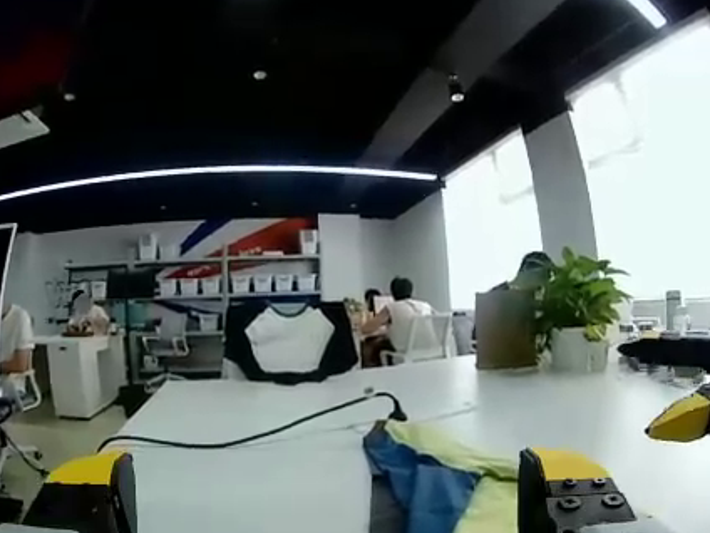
Q1. how far past the spot at x=292, y=143 is the spot at x=449, y=290, depth-wise
Give it in metres. Round it. Digits only.
A1. 0.7

Q2. Is the spot at x=352, y=233 more than 7.2 metres from where the picture was taken? Yes or no?
A2. No

Q3. Where along the depth axis is the spot at x=484, y=153, counting from the camera in metres? Round it. Digits only.
A3. 3.7

Q4. The spot at x=461, y=188 — depth in metres? Round it. Digits only.
A4. 4.3

Q5. How far away from the viewer does the spot at x=87, y=310 sit in metres? Round it. Digits only.
A5. 3.3

Q6. Quick check: how far is the spot at x=87, y=310 from the spot at x=461, y=188 in metres? Round it. Digits only.
A6. 4.9

Q7. From where this photo was taken, how far away is the spot at x=369, y=339 in metres? Round it. Digits only.
A7. 3.3

